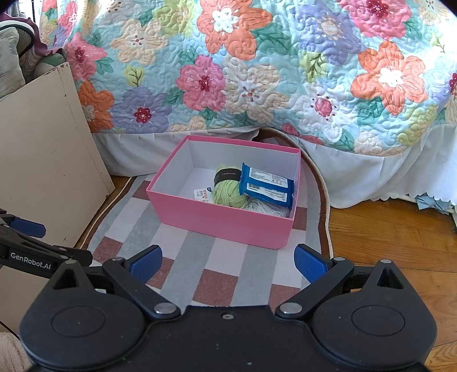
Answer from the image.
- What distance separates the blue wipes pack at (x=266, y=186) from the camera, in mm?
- 448 millimeters.
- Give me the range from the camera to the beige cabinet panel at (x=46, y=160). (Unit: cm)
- 32.2 centimeters.
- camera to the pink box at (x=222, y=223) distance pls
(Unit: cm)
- 39.3 centimeters.
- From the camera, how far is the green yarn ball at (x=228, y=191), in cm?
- 43.6 centimeters.
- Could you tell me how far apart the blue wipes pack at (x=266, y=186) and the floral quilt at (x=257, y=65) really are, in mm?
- 251 millimeters.
